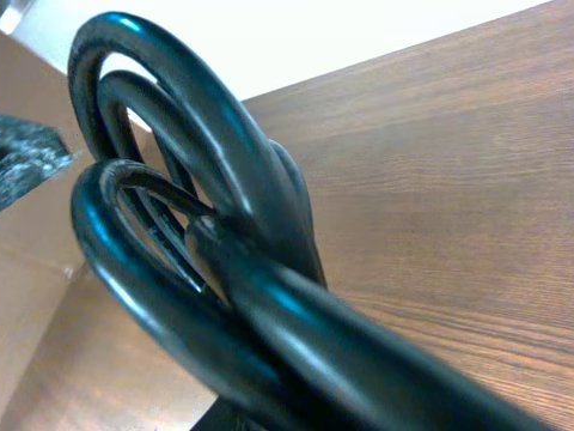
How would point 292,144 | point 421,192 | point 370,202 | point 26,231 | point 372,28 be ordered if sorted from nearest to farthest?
point 421,192 < point 370,202 < point 372,28 < point 292,144 < point 26,231

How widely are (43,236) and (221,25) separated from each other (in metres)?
0.62

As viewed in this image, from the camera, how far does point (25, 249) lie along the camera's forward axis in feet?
2.87

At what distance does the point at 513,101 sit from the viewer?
412 millimetres

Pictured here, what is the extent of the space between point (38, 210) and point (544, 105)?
976 mm

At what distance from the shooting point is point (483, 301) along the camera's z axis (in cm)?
33.8

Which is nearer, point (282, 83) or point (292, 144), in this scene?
point (292, 144)

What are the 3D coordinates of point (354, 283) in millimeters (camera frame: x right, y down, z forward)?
(76, 76, 433)

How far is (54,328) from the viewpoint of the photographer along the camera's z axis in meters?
0.87

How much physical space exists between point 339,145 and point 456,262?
258 millimetres

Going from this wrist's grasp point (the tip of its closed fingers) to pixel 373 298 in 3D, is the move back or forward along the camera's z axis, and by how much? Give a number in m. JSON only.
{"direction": "forward", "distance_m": 0.314}

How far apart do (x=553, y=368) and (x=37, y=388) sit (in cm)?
89.2

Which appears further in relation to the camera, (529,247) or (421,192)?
(421,192)

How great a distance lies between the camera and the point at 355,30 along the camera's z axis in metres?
0.58

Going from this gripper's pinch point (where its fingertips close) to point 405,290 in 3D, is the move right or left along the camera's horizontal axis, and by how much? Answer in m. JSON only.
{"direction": "right", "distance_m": 0.117}

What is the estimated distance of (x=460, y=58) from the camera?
1.609 ft

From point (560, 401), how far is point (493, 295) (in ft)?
0.30

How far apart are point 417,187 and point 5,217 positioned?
85.7 cm

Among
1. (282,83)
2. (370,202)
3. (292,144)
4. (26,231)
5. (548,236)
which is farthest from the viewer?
(26,231)

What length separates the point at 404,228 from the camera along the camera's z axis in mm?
425

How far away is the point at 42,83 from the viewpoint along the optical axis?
0.89m

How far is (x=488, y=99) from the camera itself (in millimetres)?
434

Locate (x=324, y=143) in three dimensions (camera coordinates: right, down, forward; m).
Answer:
(0.057, -0.109, 0.585)

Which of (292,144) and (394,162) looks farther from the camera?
(292,144)

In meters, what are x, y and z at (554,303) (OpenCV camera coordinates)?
(0.216, 0.071, 0.302)

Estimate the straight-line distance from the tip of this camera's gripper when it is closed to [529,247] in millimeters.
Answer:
319

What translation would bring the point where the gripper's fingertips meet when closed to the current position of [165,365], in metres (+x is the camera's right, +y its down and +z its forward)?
(-0.181, 0.185, 0.480)
